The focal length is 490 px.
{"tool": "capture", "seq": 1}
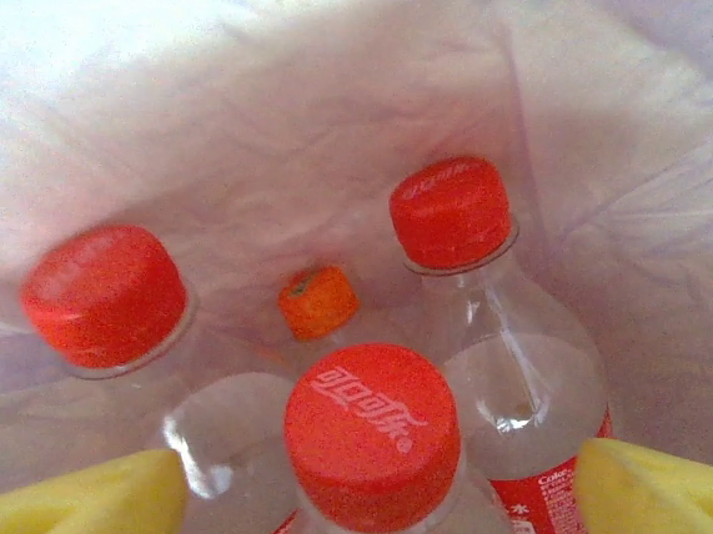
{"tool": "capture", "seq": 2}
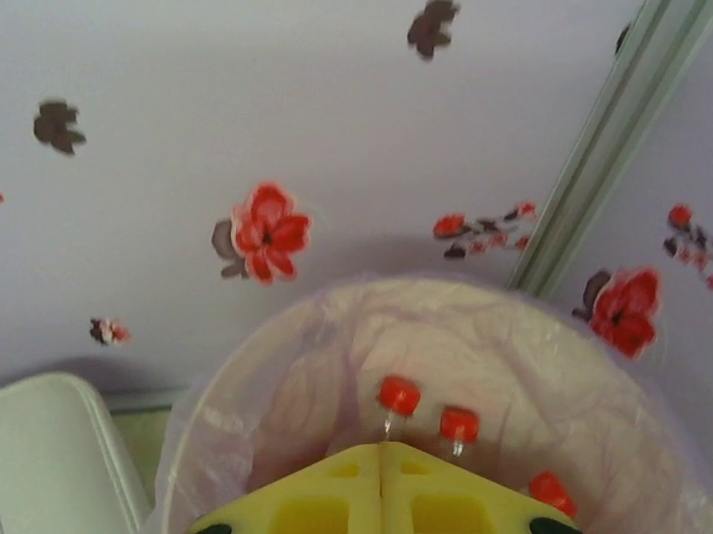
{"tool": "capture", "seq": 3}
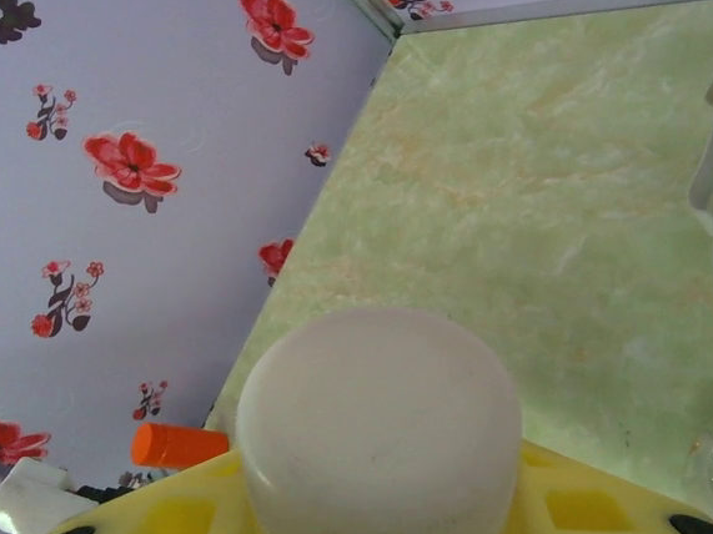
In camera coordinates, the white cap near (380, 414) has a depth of 63 millimeters.
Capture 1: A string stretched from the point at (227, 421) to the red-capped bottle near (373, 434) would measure 65 millimeters.
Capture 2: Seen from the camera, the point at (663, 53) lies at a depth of 340 millimeters.
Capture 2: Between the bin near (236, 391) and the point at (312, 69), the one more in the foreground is the bin near (236, 391).
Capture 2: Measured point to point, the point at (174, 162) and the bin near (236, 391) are 208 millimeters apart.
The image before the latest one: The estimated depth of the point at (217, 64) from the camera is 332 millimeters.
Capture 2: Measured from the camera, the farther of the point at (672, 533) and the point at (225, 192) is the point at (225, 192).
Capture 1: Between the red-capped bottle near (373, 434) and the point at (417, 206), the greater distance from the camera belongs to the point at (417, 206).
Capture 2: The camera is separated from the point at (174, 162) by 379 millimeters.
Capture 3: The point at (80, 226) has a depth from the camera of 615 millimeters.
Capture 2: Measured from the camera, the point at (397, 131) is 388 millimeters away.
